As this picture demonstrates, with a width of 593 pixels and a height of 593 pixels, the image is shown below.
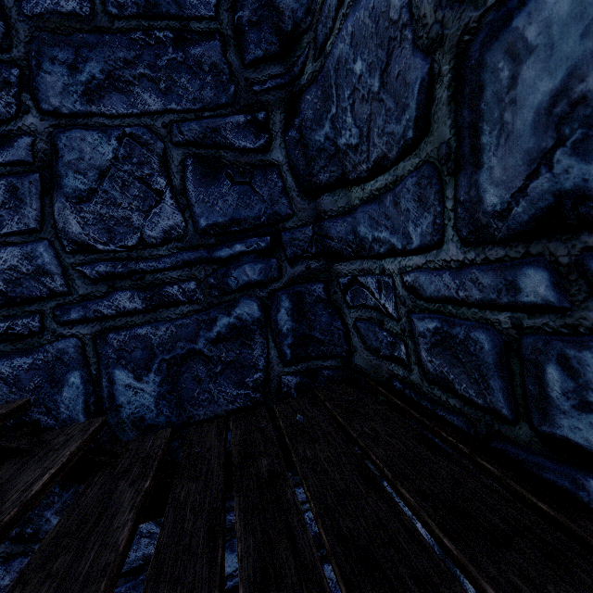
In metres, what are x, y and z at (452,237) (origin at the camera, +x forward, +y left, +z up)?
(1.11, -0.58, 0.22)

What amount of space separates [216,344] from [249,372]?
12.5 inches

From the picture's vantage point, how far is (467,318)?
1127 millimetres

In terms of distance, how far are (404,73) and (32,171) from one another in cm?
217

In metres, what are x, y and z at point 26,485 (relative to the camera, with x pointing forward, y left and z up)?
(1.16, 1.06, -0.74)

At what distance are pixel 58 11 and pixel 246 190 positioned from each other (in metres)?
1.53

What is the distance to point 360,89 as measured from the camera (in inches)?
57.4

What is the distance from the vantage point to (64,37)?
1854 mm

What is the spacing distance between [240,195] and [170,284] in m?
0.80

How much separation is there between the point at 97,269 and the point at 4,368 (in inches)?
32.0

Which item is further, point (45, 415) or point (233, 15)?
point (233, 15)

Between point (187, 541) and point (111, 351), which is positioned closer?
point (187, 541)

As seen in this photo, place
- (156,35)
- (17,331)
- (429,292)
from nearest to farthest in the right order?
(429,292) < (17,331) < (156,35)

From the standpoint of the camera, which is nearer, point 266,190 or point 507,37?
point 507,37

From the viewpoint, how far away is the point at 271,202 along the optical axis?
2.16m

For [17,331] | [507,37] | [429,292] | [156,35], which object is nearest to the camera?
[507,37]

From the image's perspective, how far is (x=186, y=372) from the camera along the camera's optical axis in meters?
2.07

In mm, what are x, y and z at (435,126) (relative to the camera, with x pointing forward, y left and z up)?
(1066, -498, 612)

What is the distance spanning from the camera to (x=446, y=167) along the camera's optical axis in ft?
3.48

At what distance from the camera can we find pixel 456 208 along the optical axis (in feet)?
3.47

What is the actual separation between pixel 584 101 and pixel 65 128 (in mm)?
2498

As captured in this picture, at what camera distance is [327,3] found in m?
1.57

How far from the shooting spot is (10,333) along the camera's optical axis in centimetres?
184
